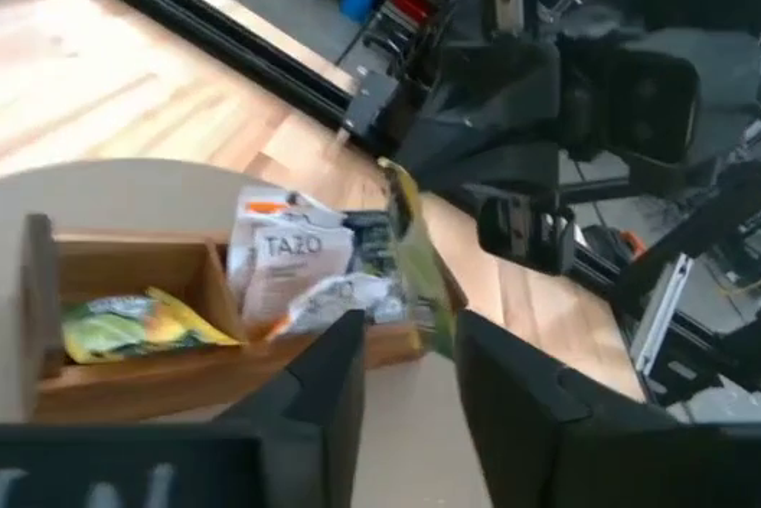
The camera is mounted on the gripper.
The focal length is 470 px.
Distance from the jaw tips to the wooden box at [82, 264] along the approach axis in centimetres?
10.6 cm
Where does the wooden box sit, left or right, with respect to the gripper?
left
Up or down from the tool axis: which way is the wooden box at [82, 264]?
down
